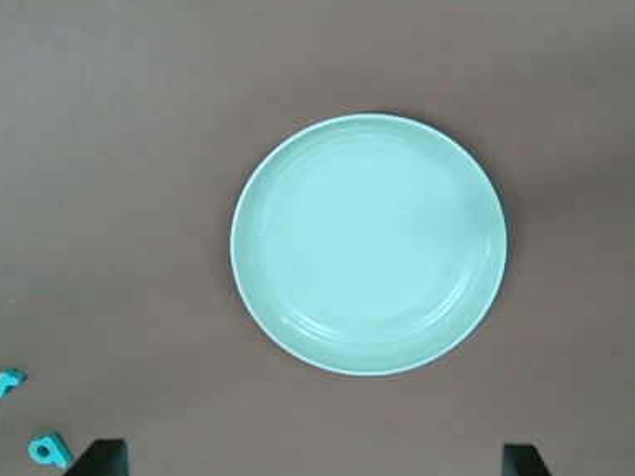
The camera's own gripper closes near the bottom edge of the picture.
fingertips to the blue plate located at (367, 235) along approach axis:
31.9 cm
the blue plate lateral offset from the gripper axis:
Right 1.7 cm
